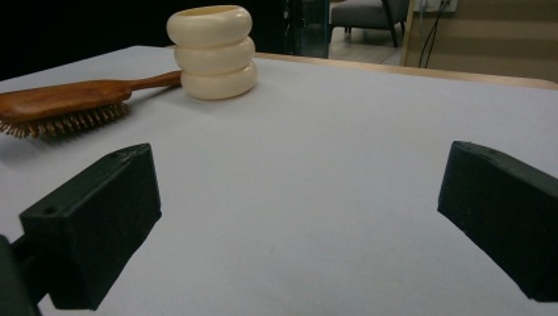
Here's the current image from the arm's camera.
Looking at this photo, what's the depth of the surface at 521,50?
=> Maybe 115.5 centimeters.
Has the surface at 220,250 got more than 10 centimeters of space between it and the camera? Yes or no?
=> Yes.
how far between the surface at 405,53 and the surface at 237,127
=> My estimate is 140.8 centimeters.
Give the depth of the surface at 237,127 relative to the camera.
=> It's roughly 30.4 centimeters from the lens.
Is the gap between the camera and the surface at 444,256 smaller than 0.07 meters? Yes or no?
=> No.
